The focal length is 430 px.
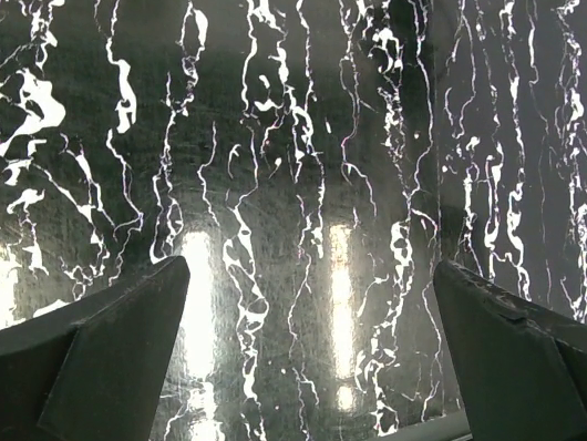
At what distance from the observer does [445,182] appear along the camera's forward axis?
1.459ft

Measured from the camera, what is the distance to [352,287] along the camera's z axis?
39.6 centimetres

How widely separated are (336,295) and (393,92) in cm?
20.4

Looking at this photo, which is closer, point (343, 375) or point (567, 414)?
point (567, 414)

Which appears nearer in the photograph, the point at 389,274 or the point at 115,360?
the point at 115,360

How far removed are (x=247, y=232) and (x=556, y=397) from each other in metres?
0.293

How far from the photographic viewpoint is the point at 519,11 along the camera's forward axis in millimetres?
501

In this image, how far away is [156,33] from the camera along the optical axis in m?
0.324

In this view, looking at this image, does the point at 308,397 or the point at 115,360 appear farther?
the point at 308,397

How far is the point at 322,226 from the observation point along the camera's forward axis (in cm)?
38.3

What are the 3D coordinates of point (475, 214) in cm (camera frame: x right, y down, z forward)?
(20.0, -0.7, 46.4)

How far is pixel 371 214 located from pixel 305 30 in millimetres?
176

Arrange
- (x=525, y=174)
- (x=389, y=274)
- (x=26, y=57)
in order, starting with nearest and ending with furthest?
(x=26, y=57)
(x=389, y=274)
(x=525, y=174)

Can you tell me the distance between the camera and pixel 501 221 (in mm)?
481

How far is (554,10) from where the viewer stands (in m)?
0.529

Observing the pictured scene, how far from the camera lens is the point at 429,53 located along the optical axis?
438 millimetres

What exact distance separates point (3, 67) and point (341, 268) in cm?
29.1

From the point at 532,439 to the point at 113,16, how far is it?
346 millimetres

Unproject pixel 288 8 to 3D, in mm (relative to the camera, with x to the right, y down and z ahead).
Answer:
(-4, -184, 370)

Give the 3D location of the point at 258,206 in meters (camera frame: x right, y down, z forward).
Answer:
(-0.028, -0.012, 0.358)

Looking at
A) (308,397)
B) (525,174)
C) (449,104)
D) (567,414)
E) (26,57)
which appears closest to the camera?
(567,414)

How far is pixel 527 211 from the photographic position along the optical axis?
0.501 metres

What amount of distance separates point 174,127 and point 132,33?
0.073m
